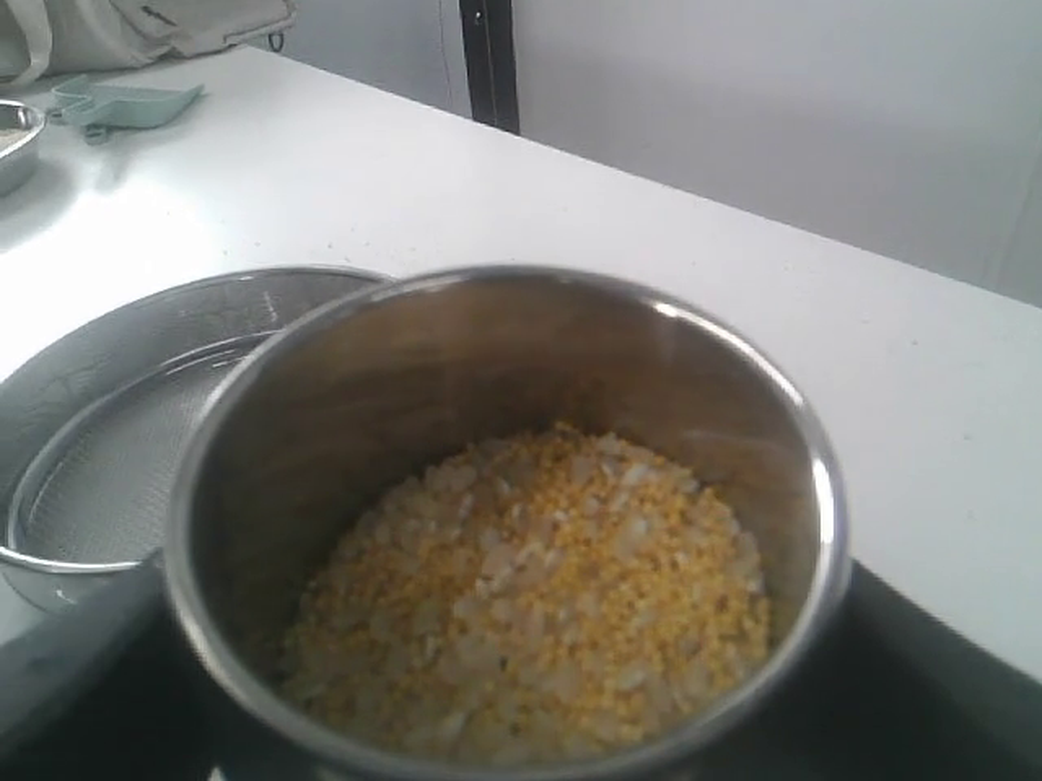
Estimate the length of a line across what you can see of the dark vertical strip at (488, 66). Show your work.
Real size ≈ 7.1 cm
Edge pixels: (468, 67), (515, 65)
Size in the image = √((515 − 468)² + (67 − 65)²) = 47 px
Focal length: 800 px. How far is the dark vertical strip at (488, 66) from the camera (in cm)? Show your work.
Distance = focal length × real size / size in the image = 800 × 7.1 / 47 = 120.9 cm
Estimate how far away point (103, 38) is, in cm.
87.5
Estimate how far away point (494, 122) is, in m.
1.244
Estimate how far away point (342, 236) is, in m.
0.570
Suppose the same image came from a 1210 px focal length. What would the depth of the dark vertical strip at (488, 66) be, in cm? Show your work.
Distance = focal length × real size / size in the image = 1210 × 7.1 / 47 = 182.8 cm
